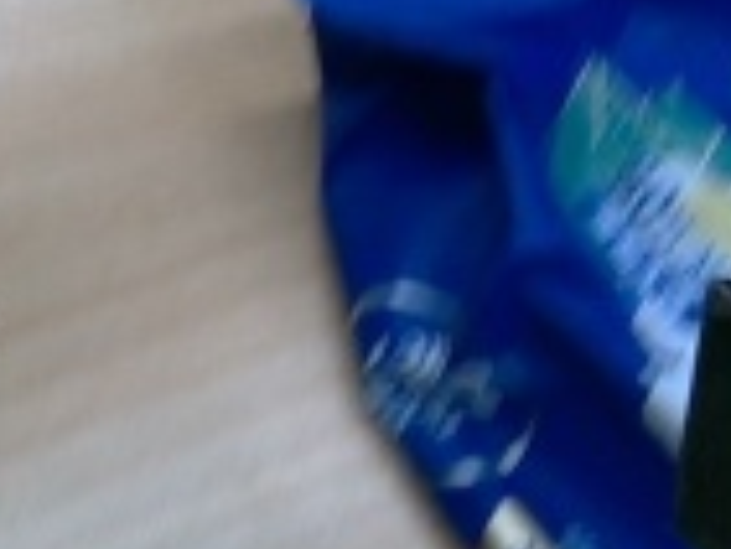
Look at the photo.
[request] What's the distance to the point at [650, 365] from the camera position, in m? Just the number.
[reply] 0.133
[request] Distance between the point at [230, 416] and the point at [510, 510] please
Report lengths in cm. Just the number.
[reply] 3.7
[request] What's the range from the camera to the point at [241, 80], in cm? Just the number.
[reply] 18.0
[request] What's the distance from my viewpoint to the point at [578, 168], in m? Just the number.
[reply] 0.148
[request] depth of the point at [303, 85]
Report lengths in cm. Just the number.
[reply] 18.2
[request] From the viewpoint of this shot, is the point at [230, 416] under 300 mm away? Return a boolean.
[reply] true
